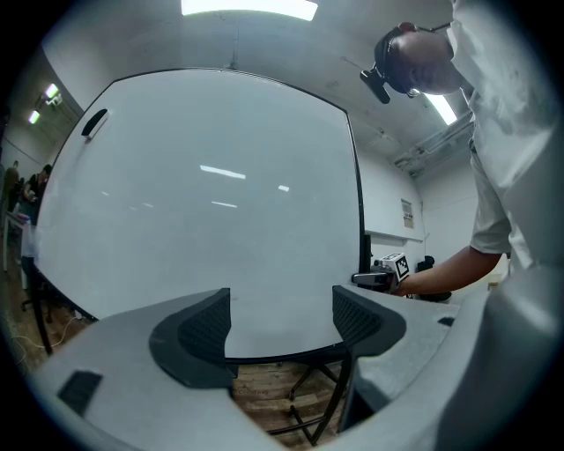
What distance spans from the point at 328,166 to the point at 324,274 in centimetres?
27.6

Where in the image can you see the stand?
(330,409)

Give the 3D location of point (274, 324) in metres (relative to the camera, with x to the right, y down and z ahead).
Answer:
(-0.014, 0.156, 0.178)

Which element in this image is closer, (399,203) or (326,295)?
(326,295)

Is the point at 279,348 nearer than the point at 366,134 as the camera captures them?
Yes

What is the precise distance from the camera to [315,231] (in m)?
0.294

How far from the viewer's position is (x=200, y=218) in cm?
16.6

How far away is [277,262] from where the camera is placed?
7.54 inches

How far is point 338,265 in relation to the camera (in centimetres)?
30.8

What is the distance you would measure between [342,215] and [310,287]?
0.195 metres

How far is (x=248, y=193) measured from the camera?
18.8 cm

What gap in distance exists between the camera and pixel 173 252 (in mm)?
153

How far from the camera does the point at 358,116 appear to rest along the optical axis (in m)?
1.723

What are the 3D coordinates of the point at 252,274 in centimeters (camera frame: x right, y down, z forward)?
(-4.4, 7.1, 17.9)

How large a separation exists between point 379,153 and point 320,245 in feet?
10.537

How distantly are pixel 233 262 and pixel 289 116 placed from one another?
0.981 ft

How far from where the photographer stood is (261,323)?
0.565 ft

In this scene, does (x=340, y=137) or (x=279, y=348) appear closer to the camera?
(x=279, y=348)
